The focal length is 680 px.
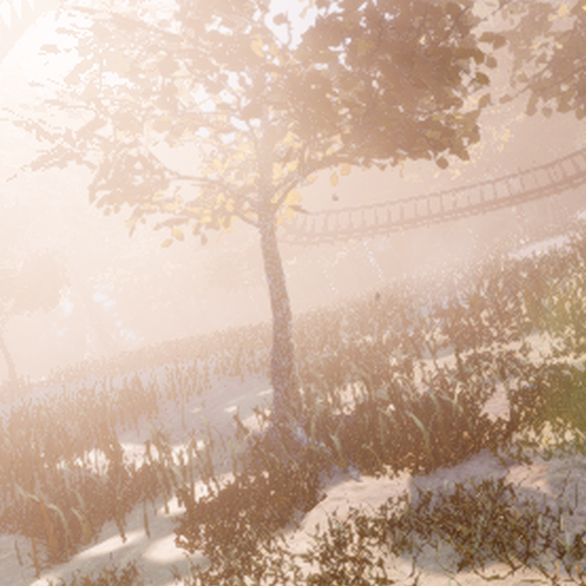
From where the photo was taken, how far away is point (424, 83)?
1248 cm

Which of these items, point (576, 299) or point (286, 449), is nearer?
point (286, 449)

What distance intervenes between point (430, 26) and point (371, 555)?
10.1m

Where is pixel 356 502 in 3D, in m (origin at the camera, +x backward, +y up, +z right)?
(-11.21, -3.20, 1.06)

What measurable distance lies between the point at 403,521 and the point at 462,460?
199 centimetres

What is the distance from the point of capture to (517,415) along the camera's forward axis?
1212cm

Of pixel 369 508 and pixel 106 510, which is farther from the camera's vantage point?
pixel 106 510

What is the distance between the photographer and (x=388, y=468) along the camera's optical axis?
12343 millimetres

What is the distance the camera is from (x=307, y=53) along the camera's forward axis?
14645 mm

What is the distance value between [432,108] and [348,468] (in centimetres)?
923

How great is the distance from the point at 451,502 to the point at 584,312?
45.8 ft

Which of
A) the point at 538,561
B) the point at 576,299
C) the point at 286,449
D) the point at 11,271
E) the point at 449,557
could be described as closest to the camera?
the point at 538,561

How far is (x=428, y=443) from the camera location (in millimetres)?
11519

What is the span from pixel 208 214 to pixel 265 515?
8834 millimetres

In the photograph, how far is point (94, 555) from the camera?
12.5 metres

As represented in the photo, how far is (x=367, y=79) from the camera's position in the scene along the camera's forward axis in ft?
45.9

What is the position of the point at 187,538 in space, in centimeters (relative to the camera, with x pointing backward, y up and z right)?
(-1149, -376, -161)

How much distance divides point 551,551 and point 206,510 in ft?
20.1

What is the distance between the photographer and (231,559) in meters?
10.4

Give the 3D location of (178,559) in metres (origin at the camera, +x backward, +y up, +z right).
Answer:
(-11.20, -3.97, -1.69)

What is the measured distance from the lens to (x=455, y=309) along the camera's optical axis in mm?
29336

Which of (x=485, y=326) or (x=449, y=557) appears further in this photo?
(x=485, y=326)

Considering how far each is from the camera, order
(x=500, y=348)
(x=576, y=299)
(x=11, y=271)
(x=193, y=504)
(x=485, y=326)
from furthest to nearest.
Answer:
(x=11, y=271) > (x=485, y=326) > (x=576, y=299) > (x=500, y=348) > (x=193, y=504)
